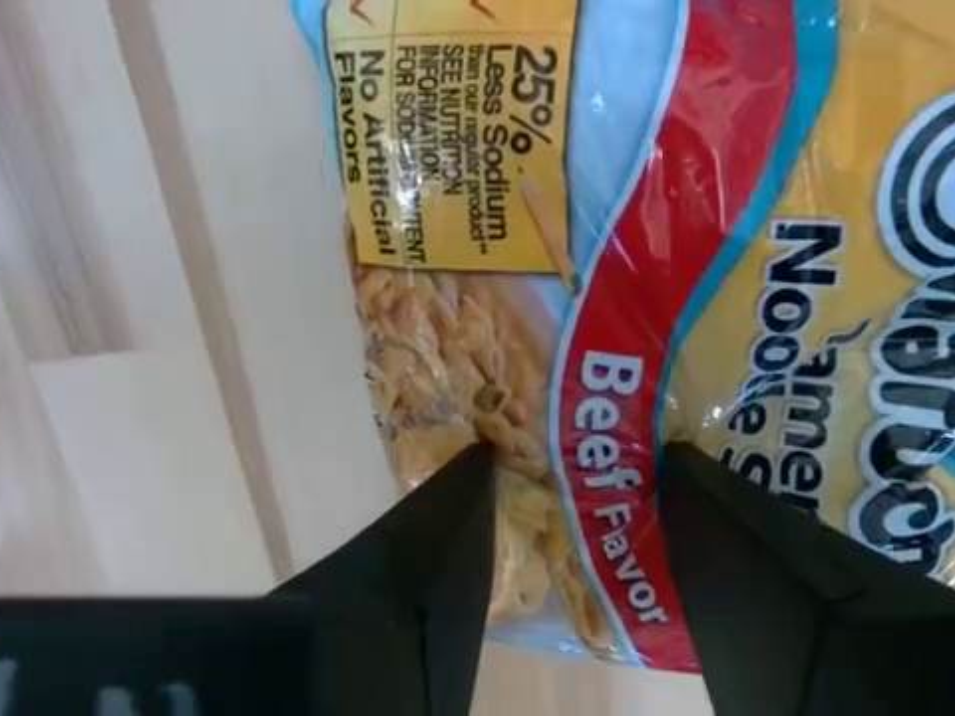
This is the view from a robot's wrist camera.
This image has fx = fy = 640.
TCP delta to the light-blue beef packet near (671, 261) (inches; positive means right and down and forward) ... (0.4, -1.5, -0.3)
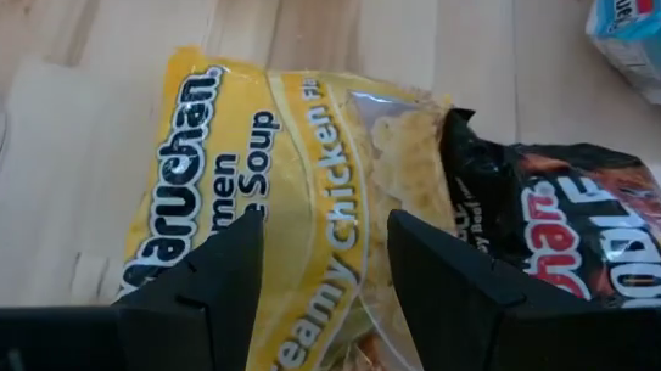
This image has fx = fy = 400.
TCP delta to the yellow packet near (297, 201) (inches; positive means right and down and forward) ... (-0.3, -0.3, 0.0)
